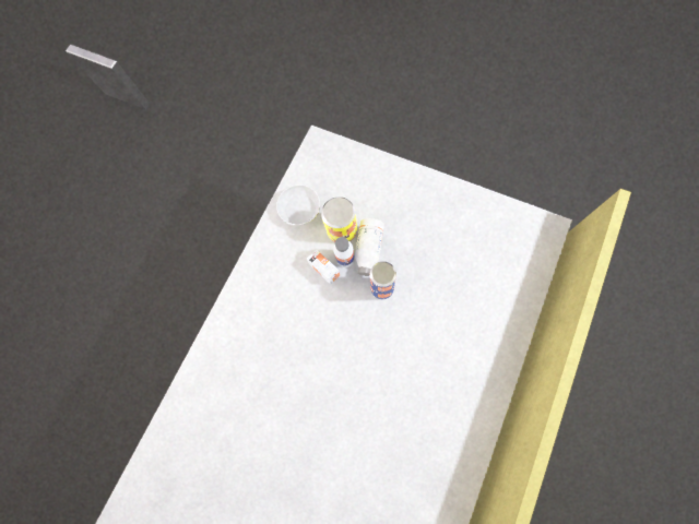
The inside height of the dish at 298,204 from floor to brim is 0.03 m.
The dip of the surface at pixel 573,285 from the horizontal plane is 90 deg.
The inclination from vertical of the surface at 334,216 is 90 deg.
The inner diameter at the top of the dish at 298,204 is 0.10 m.
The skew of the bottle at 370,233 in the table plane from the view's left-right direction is 81 deg.
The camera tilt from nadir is 17 deg.
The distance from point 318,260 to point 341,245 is 0.08 m.
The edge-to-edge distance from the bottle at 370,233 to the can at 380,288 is 0.01 m.
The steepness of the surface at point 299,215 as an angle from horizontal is 0 deg.
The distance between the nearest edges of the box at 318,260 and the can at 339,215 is 0.05 m.
